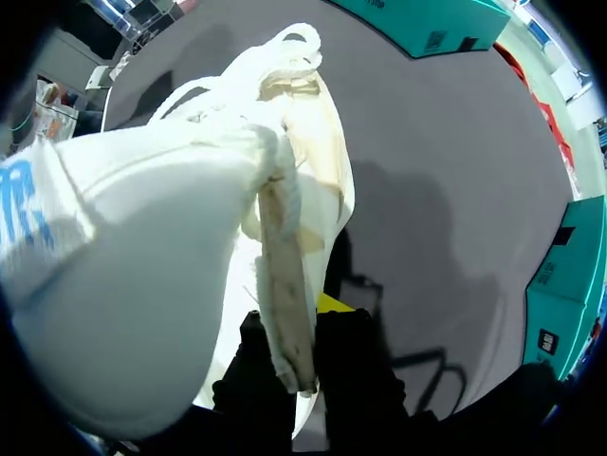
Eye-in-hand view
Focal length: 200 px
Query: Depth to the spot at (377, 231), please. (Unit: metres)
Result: About 0.193 meters
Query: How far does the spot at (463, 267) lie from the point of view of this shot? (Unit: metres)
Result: About 0.177 meters
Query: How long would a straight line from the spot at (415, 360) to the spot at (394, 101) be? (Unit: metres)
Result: About 0.319 meters
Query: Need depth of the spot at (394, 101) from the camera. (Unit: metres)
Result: About 0.198 meters
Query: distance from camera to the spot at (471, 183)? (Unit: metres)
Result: About 0.181 meters
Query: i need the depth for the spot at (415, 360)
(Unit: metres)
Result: About 0.175 meters
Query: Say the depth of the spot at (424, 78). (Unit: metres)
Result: About 0.194 meters
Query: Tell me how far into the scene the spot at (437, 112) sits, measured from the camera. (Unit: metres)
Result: About 0.190 meters
